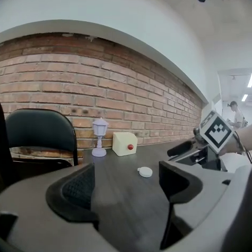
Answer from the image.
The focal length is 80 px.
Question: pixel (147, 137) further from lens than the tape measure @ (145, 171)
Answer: Yes.

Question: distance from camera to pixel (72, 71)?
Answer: 13.2 inches.

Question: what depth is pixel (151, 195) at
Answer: 7.2 inches.

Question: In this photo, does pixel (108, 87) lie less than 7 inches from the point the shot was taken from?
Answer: No.

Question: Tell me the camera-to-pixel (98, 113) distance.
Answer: 17.1 inches.

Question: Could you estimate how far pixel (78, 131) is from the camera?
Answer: 15.8 inches.

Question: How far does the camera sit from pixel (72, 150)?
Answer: 14.1 inches.

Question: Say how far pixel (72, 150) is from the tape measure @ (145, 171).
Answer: 14.1 inches.

